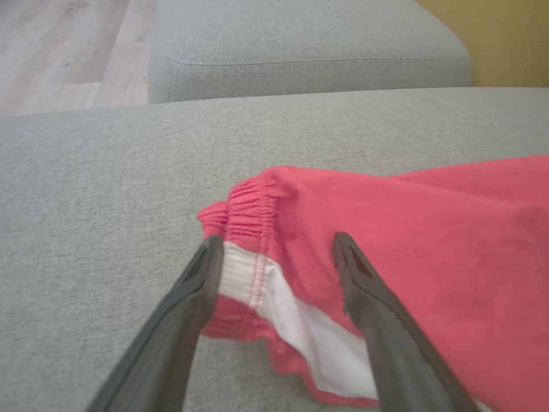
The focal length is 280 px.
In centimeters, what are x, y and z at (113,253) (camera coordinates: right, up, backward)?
(-9.0, -2.7, -15.4)

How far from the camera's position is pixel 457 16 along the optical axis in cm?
55.1

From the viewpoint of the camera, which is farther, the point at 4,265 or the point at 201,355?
the point at 4,265

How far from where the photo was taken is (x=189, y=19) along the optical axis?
444 mm

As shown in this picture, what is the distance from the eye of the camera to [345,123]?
246mm

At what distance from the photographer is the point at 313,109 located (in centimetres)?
26.5

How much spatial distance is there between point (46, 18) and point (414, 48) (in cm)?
168.4

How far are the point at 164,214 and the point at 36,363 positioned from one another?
94mm

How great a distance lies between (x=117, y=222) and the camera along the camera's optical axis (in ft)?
0.553

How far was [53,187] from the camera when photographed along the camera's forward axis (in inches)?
7.40

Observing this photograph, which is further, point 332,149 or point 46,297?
point 332,149

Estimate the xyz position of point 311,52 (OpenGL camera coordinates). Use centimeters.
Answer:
(5.5, 22.6, -41.8)

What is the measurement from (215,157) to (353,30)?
0.374 meters

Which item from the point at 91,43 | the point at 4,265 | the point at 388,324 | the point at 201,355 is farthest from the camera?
the point at 91,43

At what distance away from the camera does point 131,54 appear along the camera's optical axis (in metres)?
1.098

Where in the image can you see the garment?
(454, 240)

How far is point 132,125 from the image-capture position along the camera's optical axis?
0.238 m

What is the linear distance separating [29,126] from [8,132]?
17mm
